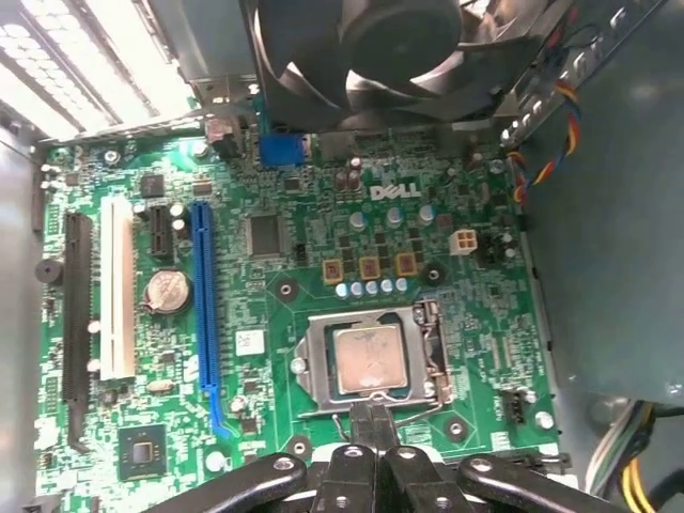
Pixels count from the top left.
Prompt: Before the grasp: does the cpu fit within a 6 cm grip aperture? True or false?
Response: true

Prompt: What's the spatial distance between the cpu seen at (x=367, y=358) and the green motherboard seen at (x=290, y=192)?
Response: 9.2 cm

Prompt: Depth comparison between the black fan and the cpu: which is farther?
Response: the cpu

